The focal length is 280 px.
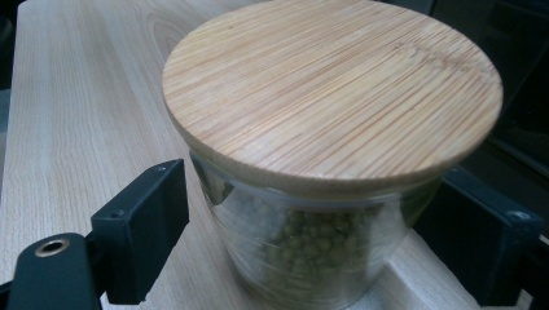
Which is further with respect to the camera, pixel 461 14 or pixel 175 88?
pixel 461 14

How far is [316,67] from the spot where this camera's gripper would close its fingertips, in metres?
0.048

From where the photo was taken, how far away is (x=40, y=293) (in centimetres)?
4.8

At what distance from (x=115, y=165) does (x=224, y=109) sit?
0.505 feet

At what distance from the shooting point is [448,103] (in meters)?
0.065

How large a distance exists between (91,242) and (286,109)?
0.179 ft

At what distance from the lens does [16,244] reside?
0.153m

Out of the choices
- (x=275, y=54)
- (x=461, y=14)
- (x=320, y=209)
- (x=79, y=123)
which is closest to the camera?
(x=320, y=209)

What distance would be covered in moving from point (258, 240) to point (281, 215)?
0.016m

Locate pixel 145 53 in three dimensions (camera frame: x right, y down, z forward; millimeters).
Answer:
(-127, -102, 279)

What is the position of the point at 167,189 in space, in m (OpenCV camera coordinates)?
(-0.030, 0.010, 0.080)

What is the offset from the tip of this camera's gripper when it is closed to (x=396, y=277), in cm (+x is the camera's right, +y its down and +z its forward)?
(5.5, 5.5, 3.3)

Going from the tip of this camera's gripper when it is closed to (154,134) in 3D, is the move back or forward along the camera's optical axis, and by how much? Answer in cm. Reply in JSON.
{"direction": "forward", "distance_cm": 9.4}

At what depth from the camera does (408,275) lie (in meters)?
0.146

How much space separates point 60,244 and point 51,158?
0.561ft

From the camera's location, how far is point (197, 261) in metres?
0.150

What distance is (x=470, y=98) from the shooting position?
0.066 m

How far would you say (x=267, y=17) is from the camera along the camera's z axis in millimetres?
99

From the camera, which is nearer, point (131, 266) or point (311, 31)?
point (131, 266)

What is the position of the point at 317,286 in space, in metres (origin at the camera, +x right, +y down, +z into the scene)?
(0.015, 0.045, 0.096)

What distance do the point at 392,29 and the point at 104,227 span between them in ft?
0.326

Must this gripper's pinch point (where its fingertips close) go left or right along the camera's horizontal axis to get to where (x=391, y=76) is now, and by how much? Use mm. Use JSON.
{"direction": "right", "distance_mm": 22}

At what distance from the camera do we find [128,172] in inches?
7.20

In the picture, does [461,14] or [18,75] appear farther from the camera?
[18,75]

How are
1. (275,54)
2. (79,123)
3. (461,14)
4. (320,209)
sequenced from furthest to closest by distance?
(79,123), (461,14), (275,54), (320,209)

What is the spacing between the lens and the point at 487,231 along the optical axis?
6.5cm
